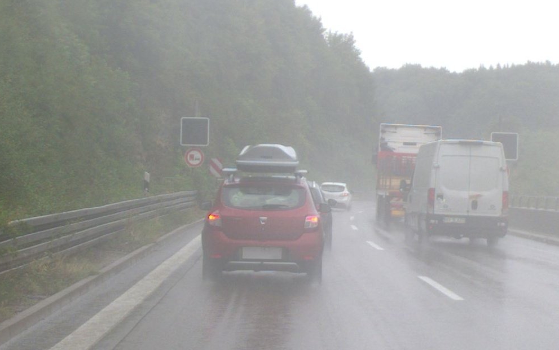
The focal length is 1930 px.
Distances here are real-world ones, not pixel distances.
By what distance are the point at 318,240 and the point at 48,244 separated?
377 centimetres

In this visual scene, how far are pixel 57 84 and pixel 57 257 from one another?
17.7 m

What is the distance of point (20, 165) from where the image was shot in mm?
34282

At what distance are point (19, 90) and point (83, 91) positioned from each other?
558 cm

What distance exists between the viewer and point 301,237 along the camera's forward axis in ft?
86.2

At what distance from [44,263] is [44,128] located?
14.5 metres

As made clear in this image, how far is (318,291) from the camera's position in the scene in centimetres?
2623

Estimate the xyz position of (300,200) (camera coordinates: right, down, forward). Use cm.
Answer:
(29, 35, 2644)

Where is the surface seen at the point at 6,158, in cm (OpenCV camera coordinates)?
(-477, -28, 3400)

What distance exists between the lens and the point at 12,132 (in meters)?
33.9

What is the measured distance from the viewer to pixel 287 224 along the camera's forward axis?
86.0 ft

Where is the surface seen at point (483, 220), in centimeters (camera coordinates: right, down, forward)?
(478, 106, 4510)

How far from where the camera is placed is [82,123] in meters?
42.9

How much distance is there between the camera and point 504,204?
148 feet

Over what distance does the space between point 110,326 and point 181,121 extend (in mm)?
56180

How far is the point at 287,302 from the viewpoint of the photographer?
26.3 meters

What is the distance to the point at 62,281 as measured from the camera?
21239 millimetres

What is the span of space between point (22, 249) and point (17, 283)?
15.2 inches
